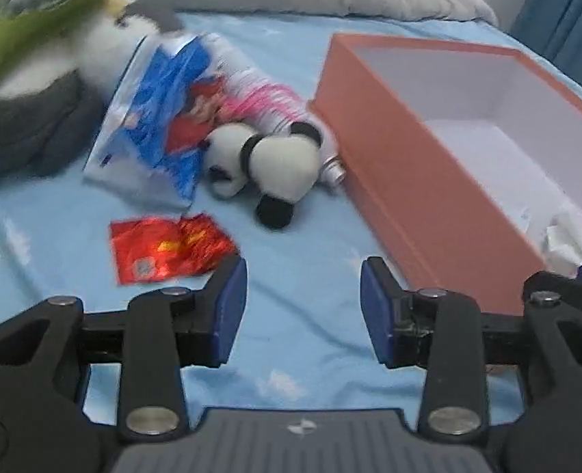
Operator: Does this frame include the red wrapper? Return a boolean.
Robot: true
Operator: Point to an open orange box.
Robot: [450, 193]
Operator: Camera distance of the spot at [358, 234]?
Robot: 18.6 inches
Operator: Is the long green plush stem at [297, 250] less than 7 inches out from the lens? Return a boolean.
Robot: long green plush stem not found
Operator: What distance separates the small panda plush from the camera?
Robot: 16.7 inches
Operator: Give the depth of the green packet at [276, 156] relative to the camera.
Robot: not in this picture
